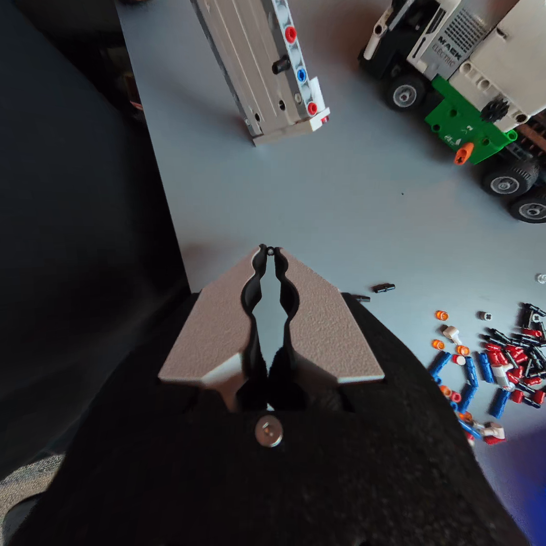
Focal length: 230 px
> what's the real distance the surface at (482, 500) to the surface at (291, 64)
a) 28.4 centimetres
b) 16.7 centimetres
b
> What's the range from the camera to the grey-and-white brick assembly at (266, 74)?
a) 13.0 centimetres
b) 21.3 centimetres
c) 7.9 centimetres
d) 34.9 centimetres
a
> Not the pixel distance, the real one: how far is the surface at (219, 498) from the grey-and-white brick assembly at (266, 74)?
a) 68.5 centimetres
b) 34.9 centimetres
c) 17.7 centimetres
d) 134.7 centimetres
c
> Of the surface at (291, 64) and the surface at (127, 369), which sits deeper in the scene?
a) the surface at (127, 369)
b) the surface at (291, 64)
b
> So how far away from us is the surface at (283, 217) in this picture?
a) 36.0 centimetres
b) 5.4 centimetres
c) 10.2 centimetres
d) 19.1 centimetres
d
